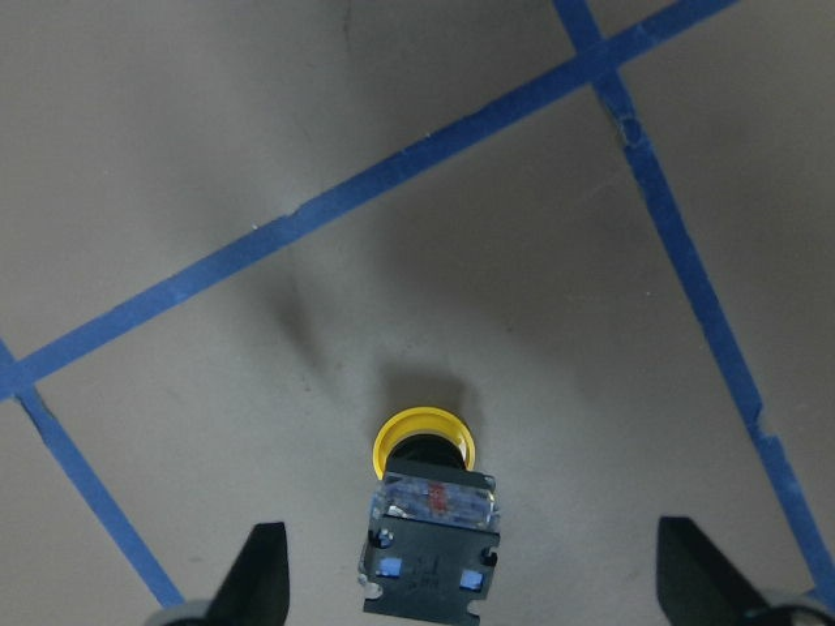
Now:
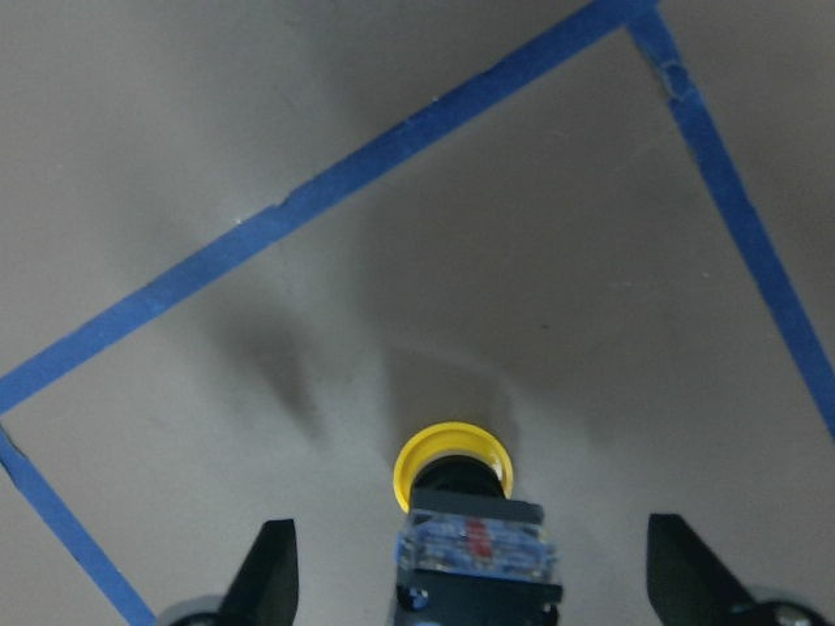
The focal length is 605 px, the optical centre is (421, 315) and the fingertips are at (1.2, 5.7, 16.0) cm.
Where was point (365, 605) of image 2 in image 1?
[342, 562]
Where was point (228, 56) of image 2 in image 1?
[257, 87]
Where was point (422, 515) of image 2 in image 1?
[393, 477]
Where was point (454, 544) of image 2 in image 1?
[417, 499]
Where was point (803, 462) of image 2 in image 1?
[724, 457]
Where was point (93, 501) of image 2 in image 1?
[111, 460]
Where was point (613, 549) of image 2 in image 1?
[559, 523]
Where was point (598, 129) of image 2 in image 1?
[563, 168]
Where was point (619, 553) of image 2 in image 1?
[564, 527]
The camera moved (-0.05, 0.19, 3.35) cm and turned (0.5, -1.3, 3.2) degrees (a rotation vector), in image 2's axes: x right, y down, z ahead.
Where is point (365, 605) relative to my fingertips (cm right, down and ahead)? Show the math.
In image 1: (342, 562)
Lens distortion: small
Without the rotation = (342, 562) rotated by (-0.5, 1.3, -3.2) degrees = (370, 571)
Shift in y = 571 − 605 = -34 px
Pixels from centre = 571 − 315 = 256 px
Depth = (focal length × move down − pixels from centre × move ahead) ÷ shift = (605 × 0.19 − 256 × 3.35) ÷ (-34) = (114.95 − 857.6) ÷ (-34) = -742.65 ÷ (-34) = 21.8 cm
Right of the camera = (x − centre x) × depth ÷ focal length = (365 − 421) × 21.8 ÷ 605 = -2.0 cm
Down from the camera = (y − centre y) × depth ÷ focal length = (605 − 315) × 21.8 ÷ 605 = 10.4 cm
From the fingertips = (right, down, depth) − fingertips = (-2.0, 10.4, 21.8) − (1.2, 5.7, 16.0) = (-3.2, 4.7, 5.8) cm
If I closed now, would that point be between the fingertips? no
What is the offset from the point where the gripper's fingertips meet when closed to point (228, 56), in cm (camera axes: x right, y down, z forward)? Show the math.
In image 1: (257, 87)
Lens distortion: small
Without the rotation = (257, 87) rotated by (-0.5, 1.3, -3.2) degrees = (260, 103)
Shift in y = 103 − 56 = 47 px
Pixels from centre = 103 − 315 = -212 px
Depth = (focal length × move down − pixels from centre × move ahead) ÷ shift = (605 × 0.19 − (-212) × 3.35) ÷ 47 = (114.95 − (-710.2)) ÷ 47 = 825.15 ÷ 47 = 17.6 cm
Right of the camera = (x − centre x) × depth ÷ focal length = (228 − 421) × 17.6 ÷ 605 = -5.6 cm
Down from the camera = (y − centre y) × depth ÷ focal length = (56 − 315) × 17.6 ÷ 605 = -7.5 cm
From the fingertips = (right, down, depth) − fingertips = (-5.6, -7.5, 17.6) − (1.2, 5.7, 16.0) = (-6.8, -13.2, 1.6) cm
If I closed now, would that point be between the fingertips? no
